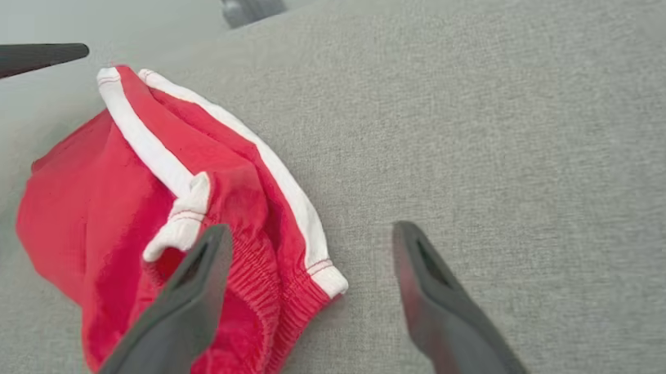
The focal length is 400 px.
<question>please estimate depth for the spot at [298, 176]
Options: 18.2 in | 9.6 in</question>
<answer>9.6 in</answer>
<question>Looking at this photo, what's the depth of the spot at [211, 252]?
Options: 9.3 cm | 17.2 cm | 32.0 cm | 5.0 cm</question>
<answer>9.3 cm</answer>
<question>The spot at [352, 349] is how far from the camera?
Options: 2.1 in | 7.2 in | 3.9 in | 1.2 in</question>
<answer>7.2 in</answer>
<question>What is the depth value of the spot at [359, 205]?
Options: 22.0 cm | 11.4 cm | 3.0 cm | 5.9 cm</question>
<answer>22.0 cm</answer>
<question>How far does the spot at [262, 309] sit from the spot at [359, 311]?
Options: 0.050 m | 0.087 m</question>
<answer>0.050 m</answer>
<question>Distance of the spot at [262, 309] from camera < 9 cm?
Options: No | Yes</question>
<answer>No</answer>
